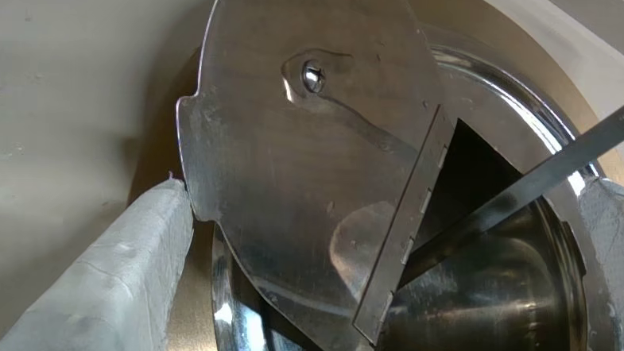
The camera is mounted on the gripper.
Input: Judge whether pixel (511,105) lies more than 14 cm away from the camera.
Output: yes
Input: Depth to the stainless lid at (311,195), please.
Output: 17.9 cm
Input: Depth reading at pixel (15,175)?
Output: 14.5 cm
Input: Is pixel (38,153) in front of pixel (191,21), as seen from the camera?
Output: yes
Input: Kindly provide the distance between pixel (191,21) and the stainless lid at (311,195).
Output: 7.5 cm
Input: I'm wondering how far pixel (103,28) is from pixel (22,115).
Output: 4.0 cm
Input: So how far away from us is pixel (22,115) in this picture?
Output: 15.2 cm
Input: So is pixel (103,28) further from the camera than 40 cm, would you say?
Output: no
